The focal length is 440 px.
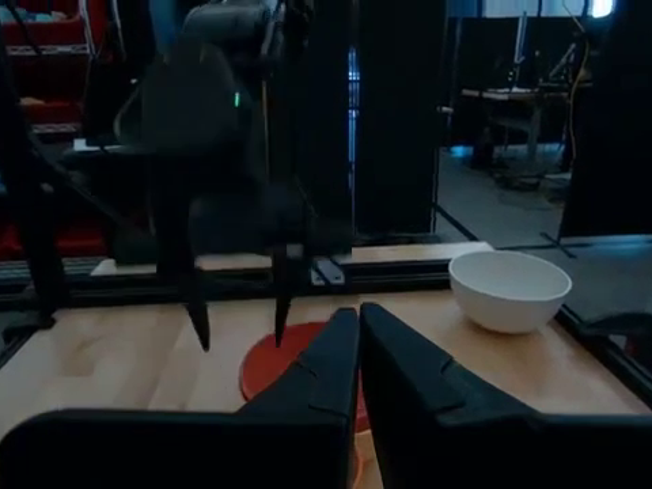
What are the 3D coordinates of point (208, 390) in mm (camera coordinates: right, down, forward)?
(-131, 162, 484)

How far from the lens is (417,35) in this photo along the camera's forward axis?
230.3 centimetres

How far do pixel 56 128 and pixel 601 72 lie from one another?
295.3 centimetres

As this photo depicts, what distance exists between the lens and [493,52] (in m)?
3.963

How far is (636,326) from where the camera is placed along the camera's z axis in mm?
536

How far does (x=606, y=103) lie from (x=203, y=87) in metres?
3.093

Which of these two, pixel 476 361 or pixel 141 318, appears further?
pixel 141 318

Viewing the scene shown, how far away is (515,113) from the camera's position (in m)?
4.116

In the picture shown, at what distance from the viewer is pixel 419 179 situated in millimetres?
2576

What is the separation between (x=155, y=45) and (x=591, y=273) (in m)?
2.615

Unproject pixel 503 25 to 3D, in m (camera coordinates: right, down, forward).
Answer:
(1.548, -1.919, 3.877)

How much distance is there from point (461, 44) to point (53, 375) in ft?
13.955

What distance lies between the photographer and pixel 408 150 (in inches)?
98.89

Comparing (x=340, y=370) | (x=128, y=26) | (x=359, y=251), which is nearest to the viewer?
(x=340, y=370)

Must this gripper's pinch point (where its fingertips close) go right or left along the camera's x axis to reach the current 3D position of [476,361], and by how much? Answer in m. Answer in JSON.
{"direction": "right", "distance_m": 0.172}

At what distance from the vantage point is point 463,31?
3.928 meters

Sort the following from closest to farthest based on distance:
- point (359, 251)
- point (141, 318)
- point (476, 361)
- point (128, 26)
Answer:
point (476, 361)
point (141, 318)
point (359, 251)
point (128, 26)

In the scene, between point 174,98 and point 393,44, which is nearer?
point 174,98

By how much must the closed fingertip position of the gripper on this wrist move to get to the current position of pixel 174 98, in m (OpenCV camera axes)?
(-0.103, -0.111, 0.165)

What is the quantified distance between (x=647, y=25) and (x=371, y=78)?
1619mm

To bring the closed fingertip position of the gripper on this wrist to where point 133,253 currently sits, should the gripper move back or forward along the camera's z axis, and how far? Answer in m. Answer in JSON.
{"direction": "forward", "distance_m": 0.230}

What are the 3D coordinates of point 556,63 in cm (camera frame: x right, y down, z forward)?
(195.8, -154.4, 378.5)

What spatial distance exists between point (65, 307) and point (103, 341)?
131 millimetres

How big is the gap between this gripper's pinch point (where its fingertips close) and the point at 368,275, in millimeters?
609

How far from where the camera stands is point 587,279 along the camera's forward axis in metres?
2.536

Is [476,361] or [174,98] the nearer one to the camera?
[174,98]

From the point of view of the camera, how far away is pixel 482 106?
13.726 feet
